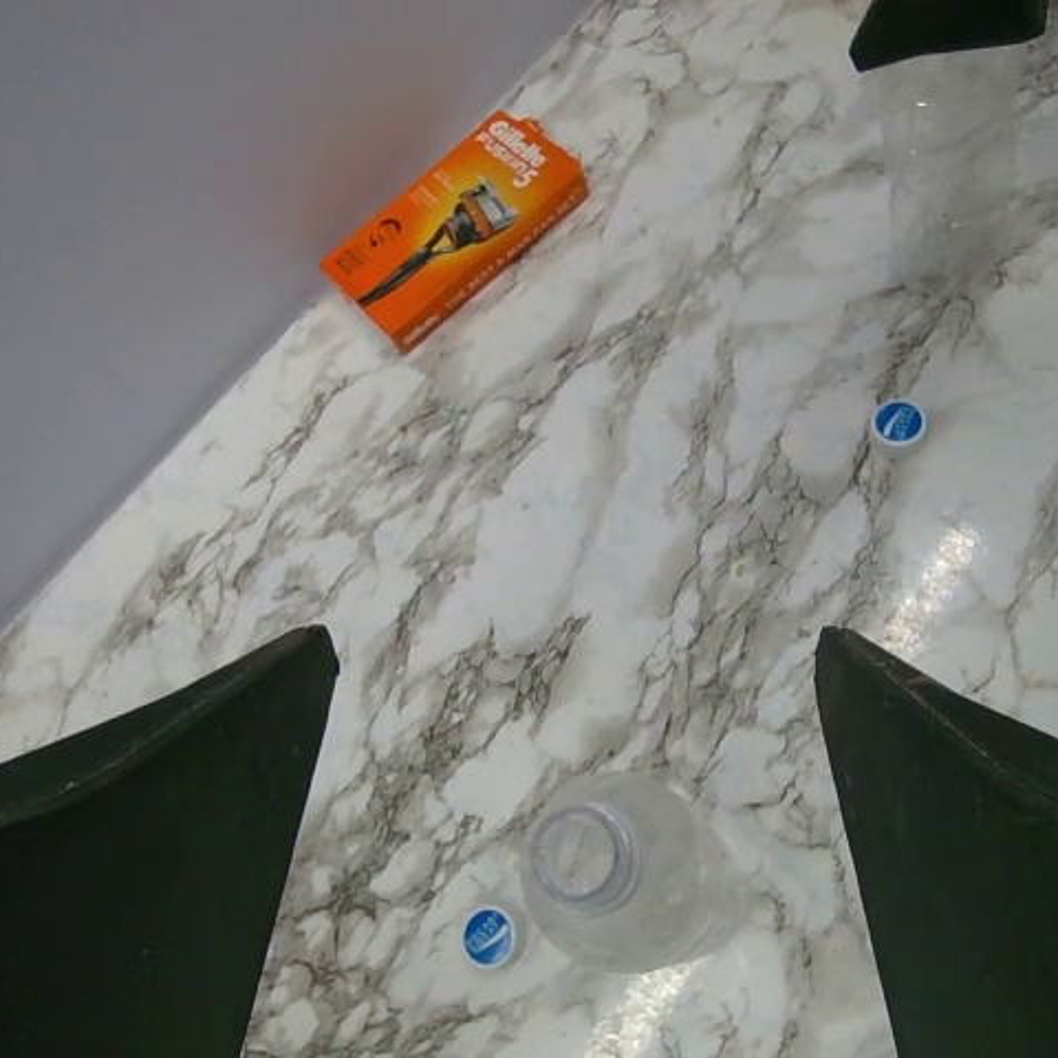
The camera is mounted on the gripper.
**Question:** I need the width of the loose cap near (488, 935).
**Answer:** about 2.8 centimeters

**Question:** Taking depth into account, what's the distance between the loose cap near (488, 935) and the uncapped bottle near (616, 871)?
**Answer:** about 21.4 centimeters

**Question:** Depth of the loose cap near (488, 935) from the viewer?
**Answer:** about 41.7 centimeters

